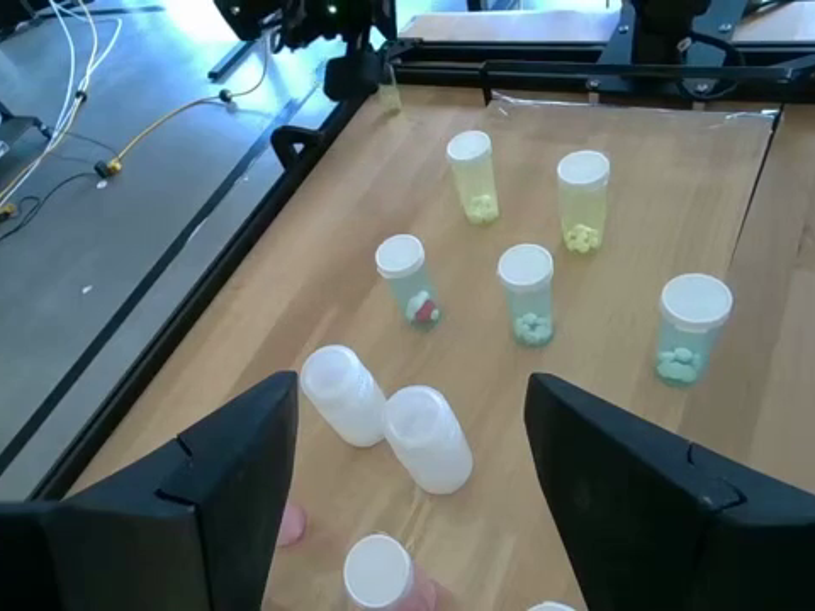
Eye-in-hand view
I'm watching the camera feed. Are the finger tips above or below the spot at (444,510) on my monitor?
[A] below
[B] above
B

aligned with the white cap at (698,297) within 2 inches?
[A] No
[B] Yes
A

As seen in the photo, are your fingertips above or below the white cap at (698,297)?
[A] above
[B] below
B

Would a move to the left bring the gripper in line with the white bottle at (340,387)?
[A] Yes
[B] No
A

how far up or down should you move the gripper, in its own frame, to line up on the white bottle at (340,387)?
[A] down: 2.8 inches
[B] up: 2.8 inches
A

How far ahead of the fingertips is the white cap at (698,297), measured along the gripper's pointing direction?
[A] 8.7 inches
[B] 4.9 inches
B

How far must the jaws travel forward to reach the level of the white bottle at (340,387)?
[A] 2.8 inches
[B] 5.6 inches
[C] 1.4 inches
B

